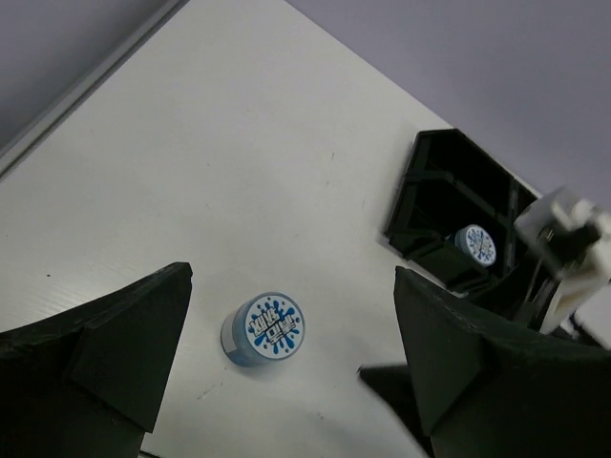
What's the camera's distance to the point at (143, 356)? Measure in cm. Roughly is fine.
11
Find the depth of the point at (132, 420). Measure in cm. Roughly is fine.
10
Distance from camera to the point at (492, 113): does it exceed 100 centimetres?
no
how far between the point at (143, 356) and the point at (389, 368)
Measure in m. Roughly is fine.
0.19
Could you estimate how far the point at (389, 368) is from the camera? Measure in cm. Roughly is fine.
26
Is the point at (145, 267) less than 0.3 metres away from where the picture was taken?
no
